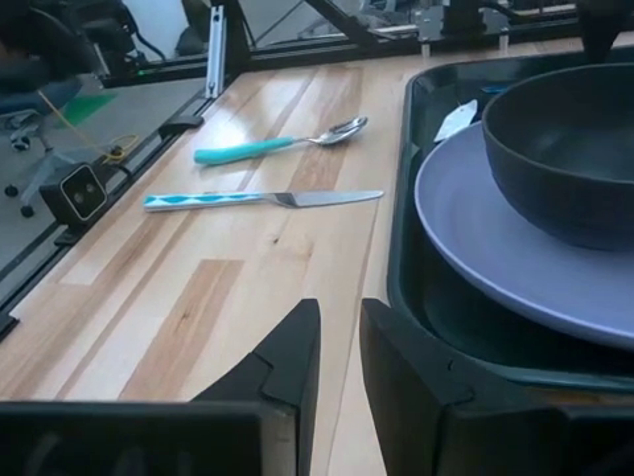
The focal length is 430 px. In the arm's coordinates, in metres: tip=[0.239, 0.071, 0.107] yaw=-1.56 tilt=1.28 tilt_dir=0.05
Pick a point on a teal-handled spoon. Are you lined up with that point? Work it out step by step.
Teal-handled spoon: at (209, 156)
Where the gripper would land, going straight down: below the image
Gap right in the image ≈ -0.127 m
Gap up in the image ≈ 0.361 m
Image right, in the arm's axes = (cos(yaw), sin(yaw)) = (cos(-1.56), sin(-1.56)) = (0.011, -1.000)
Image up, in the arm's axes = (-sin(yaw), cos(yaw)) = (1.000, 0.011)
Move = gap right × image right + gap up × image up = -0.127 × (0.011, -1.000) + 0.361 × (1.000, 0.011) = (0.360, 0.131) m
Target = tip + move = (0.239, 0.071) + (0.360, 0.131) = (0.599, 0.202) m
Distance to move = √(0.360² + 0.131²) = 0.383 m
Lined up (within 0.02 m)? 0.383 ≥ 0.02, so no
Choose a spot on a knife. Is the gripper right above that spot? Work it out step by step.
Knife: at (288, 198)
Where the gripper would land, going straight down: below the image
Gap right in the image ≈ -0.037 m
Gap up in the image ≈ 0.264 m
Image right, in the arm's axes = (cos(yaw), sin(yaw)) = (cos(-1.56), sin(-1.56)) = (0.011, -1.000)
Image up, in the arm's axes = (-sin(yaw), cos(yaw)) = (1.000, 0.011)
Move = gap right × image right + gap up × image up = -0.037 × (0.011, -1.000) + 0.264 × (1.000, 0.011) = (0.264, 0.040) m
Target = tip + move = (0.239, 0.071) + (0.264, 0.040) = (0.503, 0.111) m
Distance to move = √(0.264² + 0.040²) = 0.267 m
Lined up (within 0.02 m)? 0.267 ≥ 0.02, so no
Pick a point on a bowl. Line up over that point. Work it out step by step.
Bowl: at (602, 131)
Where the gripper would land, going straight down: below the image
Gap right in the image ≈ 0.194 m
Gap up in the image ≈ 0.207 m
Image right, in the arm's axes = (cos(yaw), sin(yaw)) = (cos(-1.56), sin(-1.56)) = (0.011, -1.000)
Image up, in the arm's axes = (-sin(yaw), cos(yaw)) = (1.000, 0.011)
Move = gap right × image right + gap up × image up = 0.194 × (0.011, -1.000) + 0.207 × (1.000, 0.011) = (0.209, -0.192) m
Target = tip + move = (0.239, 0.071) + (0.209, -0.192) = (0.448, -0.121) m
Distance to move = √(0.209² + (-0.192)²) = 0.284 m
Lined up already (within 0.02 m)? 0.284 ≥ 0.02, so no
